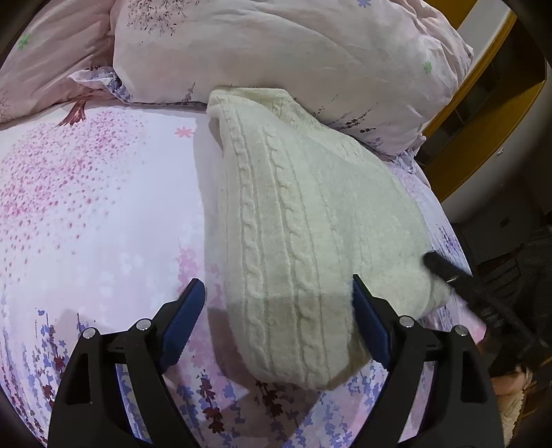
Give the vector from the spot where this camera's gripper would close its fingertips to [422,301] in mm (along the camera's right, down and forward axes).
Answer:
(121, 29, 4)

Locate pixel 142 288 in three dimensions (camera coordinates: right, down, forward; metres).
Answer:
(-0.071, 0.034, 0.095)

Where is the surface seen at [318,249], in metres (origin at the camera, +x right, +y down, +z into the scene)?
(0.020, 0.012, 0.096)

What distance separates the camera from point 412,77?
0.183 meters

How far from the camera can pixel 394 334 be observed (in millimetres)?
65

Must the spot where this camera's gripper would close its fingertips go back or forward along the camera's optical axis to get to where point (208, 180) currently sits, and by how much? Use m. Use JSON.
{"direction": "forward", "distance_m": 0.024}

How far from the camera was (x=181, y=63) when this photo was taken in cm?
14.6

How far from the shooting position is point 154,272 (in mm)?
102

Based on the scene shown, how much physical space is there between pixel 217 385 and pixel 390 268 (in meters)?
0.139

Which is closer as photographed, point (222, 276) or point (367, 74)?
point (222, 276)

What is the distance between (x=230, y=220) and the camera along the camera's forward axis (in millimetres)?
108

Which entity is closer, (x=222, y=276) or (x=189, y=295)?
(x=189, y=295)

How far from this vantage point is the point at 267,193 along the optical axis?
0.351ft

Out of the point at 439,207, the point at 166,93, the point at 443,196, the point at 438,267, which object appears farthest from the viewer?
the point at 443,196

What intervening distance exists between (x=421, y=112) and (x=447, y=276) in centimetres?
26.9

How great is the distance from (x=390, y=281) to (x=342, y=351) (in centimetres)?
7.5

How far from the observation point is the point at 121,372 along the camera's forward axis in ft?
0.217

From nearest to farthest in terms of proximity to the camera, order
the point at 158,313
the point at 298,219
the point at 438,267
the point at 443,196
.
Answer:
1. the point at 158,313
2. the point at 298,219
3. the point at 438,267
4. the point at 443,196

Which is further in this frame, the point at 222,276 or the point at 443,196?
the point at 443,196

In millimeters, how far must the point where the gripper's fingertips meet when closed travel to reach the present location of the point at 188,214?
70

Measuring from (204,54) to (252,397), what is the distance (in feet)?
0.887

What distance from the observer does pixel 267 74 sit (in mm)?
178

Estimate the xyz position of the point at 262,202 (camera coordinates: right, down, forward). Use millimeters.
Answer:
(-6, -11, 105)

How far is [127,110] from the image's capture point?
0.545ft

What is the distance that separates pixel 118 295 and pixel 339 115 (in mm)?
293

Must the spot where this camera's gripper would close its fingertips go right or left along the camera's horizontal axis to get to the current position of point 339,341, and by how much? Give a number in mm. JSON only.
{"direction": "right", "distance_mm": 29}

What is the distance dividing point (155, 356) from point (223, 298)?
0.201 feet
